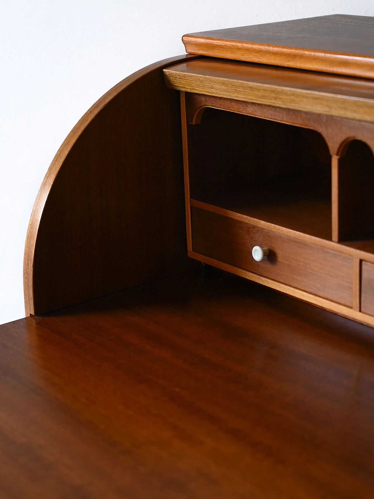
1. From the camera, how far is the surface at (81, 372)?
106.7 cm.
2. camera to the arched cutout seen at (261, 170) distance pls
132.8 cm from the camera.
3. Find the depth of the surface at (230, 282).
Estimated at 127.8 cm.
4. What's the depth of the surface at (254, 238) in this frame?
Close to 119.5 cm.
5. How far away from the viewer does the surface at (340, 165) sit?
Approximately 107.4 cm.
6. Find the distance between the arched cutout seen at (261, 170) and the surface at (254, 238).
I'd say 16.5 cm.
